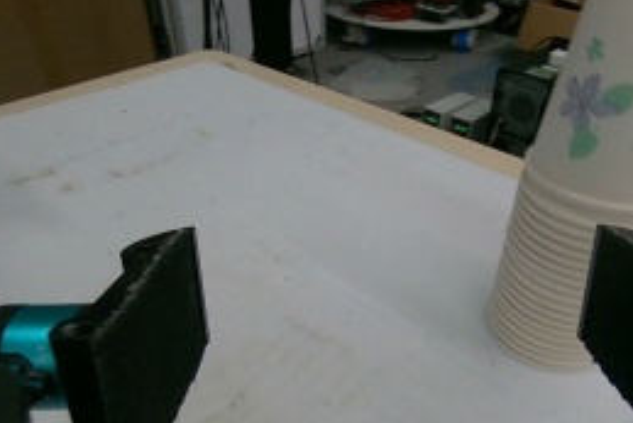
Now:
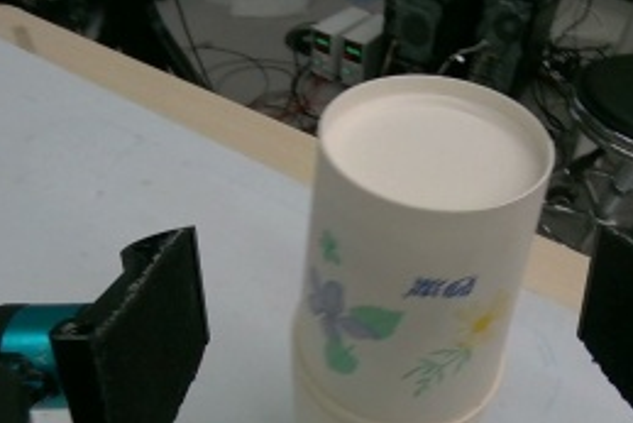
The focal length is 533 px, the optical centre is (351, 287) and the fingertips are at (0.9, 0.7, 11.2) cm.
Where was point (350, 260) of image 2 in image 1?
[611, 51]
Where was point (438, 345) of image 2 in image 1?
out of view
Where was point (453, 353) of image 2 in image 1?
out of view
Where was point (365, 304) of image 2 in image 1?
[616, 84]
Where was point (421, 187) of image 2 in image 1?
out of view
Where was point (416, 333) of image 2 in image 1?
out of view
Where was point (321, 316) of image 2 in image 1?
[572, 114]
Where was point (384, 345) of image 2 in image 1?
[624, 119]
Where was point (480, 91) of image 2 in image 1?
out of view
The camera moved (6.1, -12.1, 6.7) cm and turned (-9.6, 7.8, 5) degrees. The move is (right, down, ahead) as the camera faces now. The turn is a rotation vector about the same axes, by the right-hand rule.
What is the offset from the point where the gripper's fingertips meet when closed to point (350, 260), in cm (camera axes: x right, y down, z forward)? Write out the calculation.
In image 1: (611, 51)
Lens distortion: small
Corrected for the turn = (611, 51) rotated by (9.6, -7.8, -5) degrees = (520, -69)
Parallax in y = -69 - 260 = -329 px
Pixels from centre = -69 - 287 = -356 px
Depth = (focal length * move down - pixels from centre * move ahead) / parallax = (533 * (-12.1) - (-356) * 6.7) / (-329) = (-6449.3 - (-2385.2)) / (-329) = -4064.1 / (-329) = 12.4 cm
Right of the camera = (x - centre x) * depth / focal length = (350 - 351) * 12.4 / 533 = 0.0 cm
Down from the camera = (y - centre y) * depth / focal length = (260 - 287) * 12.4 / 533 = -0.6 cm
Offset = (right, down, depth) - fingertips = (0.0, -0.6, 12.4) - (0.9, 0.7, 11.2) = (-0.9, -1.3, 1.2) cm
Would the fingertips close on that exact spot? maybe
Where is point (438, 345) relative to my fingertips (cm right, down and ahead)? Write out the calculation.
In image 1: out of view, so can't triangulate
Estimated depth ~ 13.1 cm
Right of the camera = (x - centre x) * depth / focal length = (438 - 351) * 13.1 / 533 = 2.1 cm
Down from the camera = (y - centre y) * depth / focal length = (345 - 287) * 13.1 / 533 = 1.4 cm
Offset = (right, down, depth) - fingertips = (2.1, 1.4, 13.1) - (0.9, 0.7, 11.2) = (1.2, 0.7, 1.9) cm
Would the fingertips close on that exact spot? no
